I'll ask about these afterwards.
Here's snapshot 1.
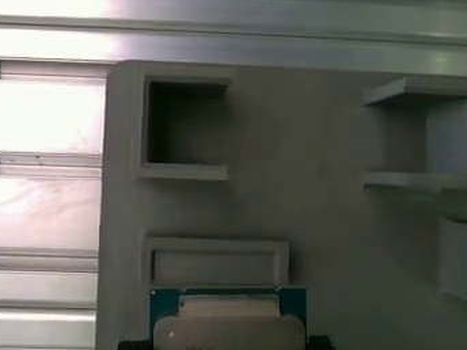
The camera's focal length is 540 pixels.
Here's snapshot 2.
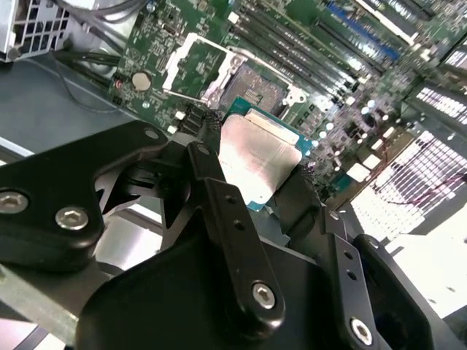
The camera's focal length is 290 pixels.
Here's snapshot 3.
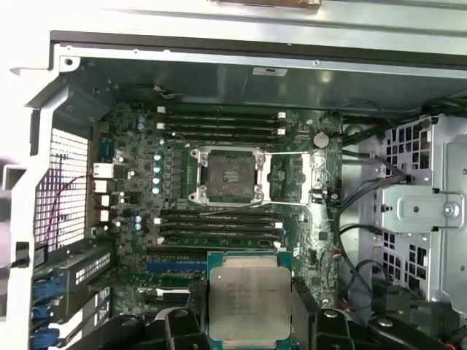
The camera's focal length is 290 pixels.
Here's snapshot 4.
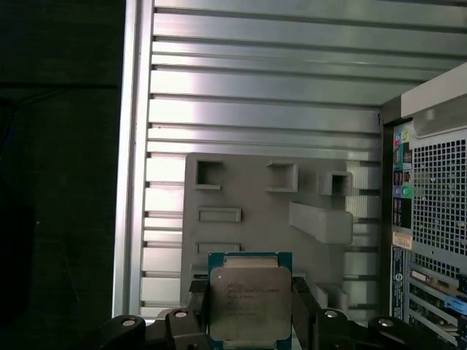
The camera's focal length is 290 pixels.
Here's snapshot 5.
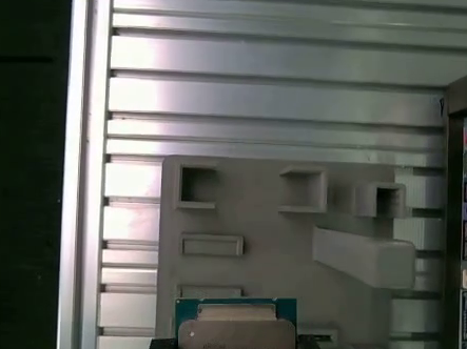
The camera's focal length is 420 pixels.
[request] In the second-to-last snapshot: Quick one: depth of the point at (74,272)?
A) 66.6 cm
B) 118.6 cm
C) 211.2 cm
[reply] B) 118.6 cm
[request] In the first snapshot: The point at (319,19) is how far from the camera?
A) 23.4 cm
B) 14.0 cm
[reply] A) 23.4 cm
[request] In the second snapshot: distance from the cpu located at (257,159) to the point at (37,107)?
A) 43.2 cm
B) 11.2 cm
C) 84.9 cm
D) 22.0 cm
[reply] D) 22.0 cm
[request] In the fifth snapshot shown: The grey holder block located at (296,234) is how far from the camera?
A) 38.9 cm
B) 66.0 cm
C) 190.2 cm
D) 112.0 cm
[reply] A) 38.9 cm
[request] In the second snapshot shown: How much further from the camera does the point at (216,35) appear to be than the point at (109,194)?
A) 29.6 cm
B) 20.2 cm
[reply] B) 20.2 cm
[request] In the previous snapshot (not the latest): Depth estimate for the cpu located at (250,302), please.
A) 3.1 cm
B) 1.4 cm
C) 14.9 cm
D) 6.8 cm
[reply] C) 14.9 cm
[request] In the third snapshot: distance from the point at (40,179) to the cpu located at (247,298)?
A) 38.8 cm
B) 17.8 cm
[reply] B) 17.8 cm
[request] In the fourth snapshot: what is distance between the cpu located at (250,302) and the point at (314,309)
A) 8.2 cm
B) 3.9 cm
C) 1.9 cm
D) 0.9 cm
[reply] B) 3.9 cm
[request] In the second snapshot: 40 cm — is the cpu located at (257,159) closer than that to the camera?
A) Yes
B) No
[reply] A) Yes
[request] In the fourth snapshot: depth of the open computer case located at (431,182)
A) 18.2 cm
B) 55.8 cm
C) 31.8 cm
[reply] C) 31.8 cm
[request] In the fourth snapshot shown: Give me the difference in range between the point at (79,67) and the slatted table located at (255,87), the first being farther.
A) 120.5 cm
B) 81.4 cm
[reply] B) 81.4 cm
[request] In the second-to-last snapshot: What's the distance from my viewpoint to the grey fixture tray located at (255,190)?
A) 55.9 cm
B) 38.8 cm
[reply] B) 38.8 cm
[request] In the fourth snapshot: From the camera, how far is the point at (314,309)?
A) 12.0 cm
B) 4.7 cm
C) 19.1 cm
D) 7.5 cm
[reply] A) 12.0 cm
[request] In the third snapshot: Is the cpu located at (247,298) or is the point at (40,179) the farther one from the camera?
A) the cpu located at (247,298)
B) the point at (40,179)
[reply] B) the point at (40,179)
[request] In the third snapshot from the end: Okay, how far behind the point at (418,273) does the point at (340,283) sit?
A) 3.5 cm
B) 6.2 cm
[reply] B) 6.2 cm
